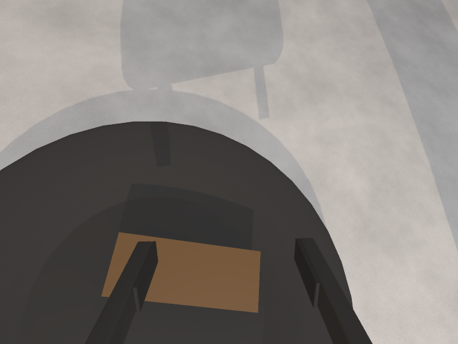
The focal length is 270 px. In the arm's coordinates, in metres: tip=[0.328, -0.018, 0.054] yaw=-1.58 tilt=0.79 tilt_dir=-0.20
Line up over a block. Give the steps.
Block: pixel (194, 273)
Going straight down, the gripper lands at: (217, 257)
Error right in the picture: about -0.013 m
Error up in the picture: about -0.008 m
Picture right, in the arm's axes = (cos(yaw), sin(yaw)) = (cos(-1.58), sin(-1.58)) = (-0.009, -1.000)
Picture up, in the arm's axes = (-sin(yaw), cos(yaw)) = (1.000, -0.009)
Move = error right * picture right + error up * picture up = -0.013 * (-0.009, -1.000) + (-0.008) * (1.000, -0.009) = (-0.008, 0.013) m
Target = tip + move = (0.328, -0.018) + (-0.008, 0.013) = (0.320, -0.005) m
Length of the move = sqrt((-0.008)^2 + 0.013^2) = 0.015 m
Lined up already (within 0.02 m)? 0.015 < 0.02, so yes
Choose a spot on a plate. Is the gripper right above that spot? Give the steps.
Plate: pixel (157, 197)
Going straight down, the gripper lands at: (217, 257)
Error right in the picture: about -0.037 m
Error up in the picture: about 0.041 m
Picture right, in the arm's axes = (cos(yaw), sin(yaw)) = (cos(-1.58), sin(-1.58)) = (-0.009, -1.000)
Picture up, in the arm's axes = (-sin(yaw), cos(yaw)) = (1.000, -0.009)
Move = error right * picture right + error up * picture up = -0.037 * (-0.009, -1.000) + 0.041 * (1.000, -0.009) = (0.041, 0.037) m
Target = tip + move = (0.328, -0.018) + (0.041, 0.037) = (0.369, 0.019) m
Length of the move = sqrt(0.041^2 + 0.037^2) = 0.055 m
Lined up (within 0.02 m)? 0.055 >= 0.02, so no
